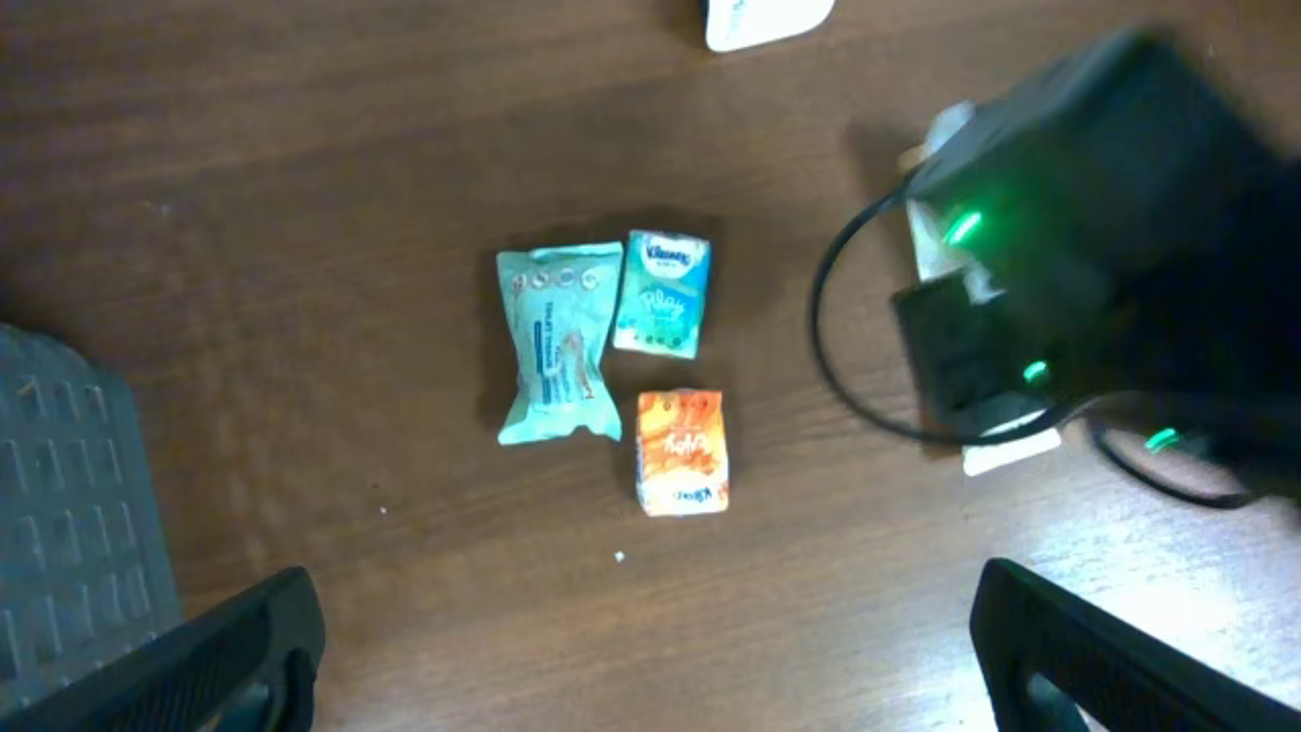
Q1. Compared with the teal box @ (665, 271), is the orange packet @ (679, 415) down or up in the picture?
A1. Down.

Q2. Is the teal box @ (665, 271) more than 8 cm wide? Yes or no?
A2. No.

Q3. Check this for me: is the orange packet @ (679, 415) narrower than 2 cm? Yes or no?
A3. No.

Q4. Toward the pale green packet @ (558, 281) in the image: is the orange packet @ (679, 415) moved up or down?
A4. Up.

